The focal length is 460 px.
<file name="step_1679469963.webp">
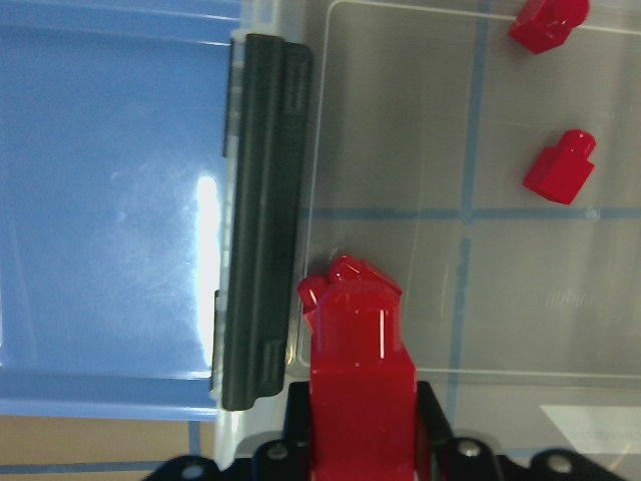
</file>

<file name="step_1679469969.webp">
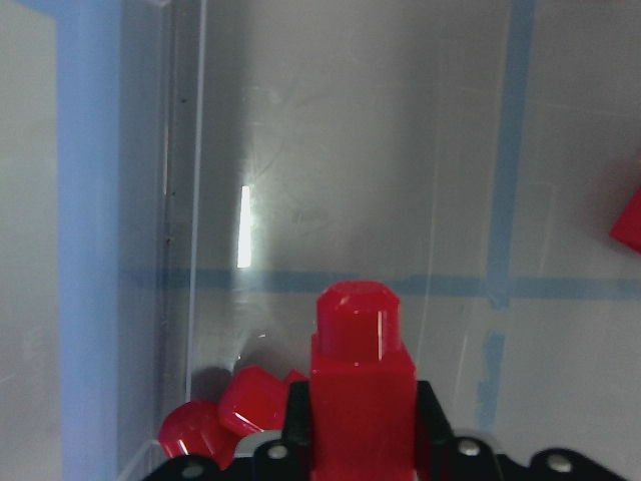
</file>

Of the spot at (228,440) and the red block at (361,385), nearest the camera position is the red block at (361,385).
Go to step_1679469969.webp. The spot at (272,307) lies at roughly 21.1 centimeters from the camera.
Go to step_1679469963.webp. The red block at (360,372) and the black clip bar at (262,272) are 10.0 centimeters apart.
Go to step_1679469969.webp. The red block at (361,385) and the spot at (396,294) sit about 8.4 centimeters from each other.
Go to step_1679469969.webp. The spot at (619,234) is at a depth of 20.0 centimeters.
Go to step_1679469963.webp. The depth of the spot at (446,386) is 43.6 centimeters.
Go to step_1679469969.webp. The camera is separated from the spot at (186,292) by 20.8 centimeters.
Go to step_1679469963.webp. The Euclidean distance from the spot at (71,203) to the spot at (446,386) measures 36.5 centimeters.
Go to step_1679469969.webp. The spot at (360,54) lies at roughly 19.1 centimeters from the camera.
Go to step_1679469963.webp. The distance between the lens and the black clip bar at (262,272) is 22.3 centimeters.
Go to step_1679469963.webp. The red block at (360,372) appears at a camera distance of 13.5 centimeters.
